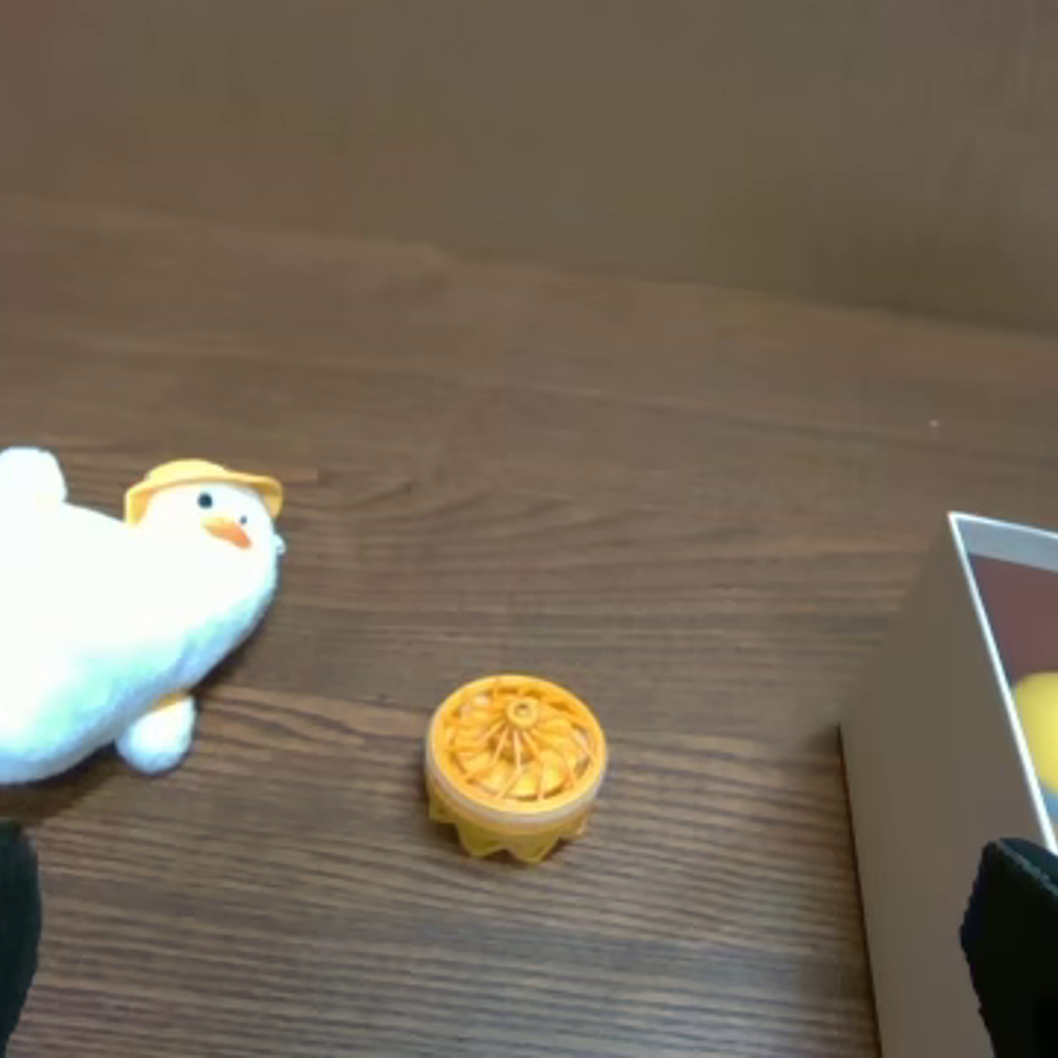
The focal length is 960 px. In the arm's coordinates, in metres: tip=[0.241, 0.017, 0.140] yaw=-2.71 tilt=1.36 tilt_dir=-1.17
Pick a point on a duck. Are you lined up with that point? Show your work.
Duck: at (24, 621)
Spot straight below the gripper: below the image
Offset right in the image ~ -0.108 m
Offset up in the image ~ 0.117 m
Image right, in the arm's axes = (cos(yaw), sin(yaw)) = (cos(-2.71), sin(-2.71)) = (-0.908, -0.418)
Image up, in the arm's axes = (-sin(yaw), cos(yaw)) = (0.418, -0.908)
Move = offset right * image right + offset up * image up = -0.108 * (-0.908, -0.418) + 0.117 * (0.418, -0.908) = (0.147, -0.061) m
New position = tip + move = (0.241, 0.017) + (0.147, -0.061) = (0.388, -0.044) m
Distance to move = sqrt(0.147**2 + (-0.061)**2) = 0.159 m
Lined up (within 0.02 m)? 0.159 >= 0.02, so no
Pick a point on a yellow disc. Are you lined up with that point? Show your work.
Yellow disc: at (515, 736)
Spot straight below the gripper: below the image
Offset right in the image ~ 0.020 m
Offset up in the image ~ 0.126 m
Image right, in the arm's axes = (cos(yaw), sin(yaw)) = (cos(-2.71), sin(-2.71)) = (-0.908, -0.418)
Image up, in the arm's axes = (-sin(yaw), cos(yaw)) = (0.418, -0.908)
Move = offset right * image right + offset up * image up = 0.020 * (-0.908, -0.418) + 0.126 * (0.418, -0.908) = (0.035, -0.123) m
New position = tip + move = (0.241, 0.017) + (0.035, -0.123) = (0.276, -0.106) m
Distance to move = sqrt(0.035**2 + (-0.123)**2) = 0.128 m
Lined up (within 0.02 m)? 0.128 >= 0.02, so no
